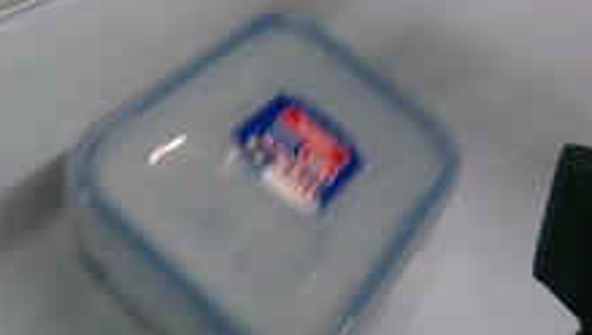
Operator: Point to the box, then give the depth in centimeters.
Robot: column 266, row 198, 17.4 centimeters
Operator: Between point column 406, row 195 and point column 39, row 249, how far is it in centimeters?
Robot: 12.3 centimeters
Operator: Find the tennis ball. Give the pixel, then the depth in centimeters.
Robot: I'd need a view that shows the tennis ball, and this one doesn't.
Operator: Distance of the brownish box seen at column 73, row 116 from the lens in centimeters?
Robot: I can't find the brownish box in this picture.
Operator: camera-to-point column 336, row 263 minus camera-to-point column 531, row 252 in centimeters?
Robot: -11.1 centimeters
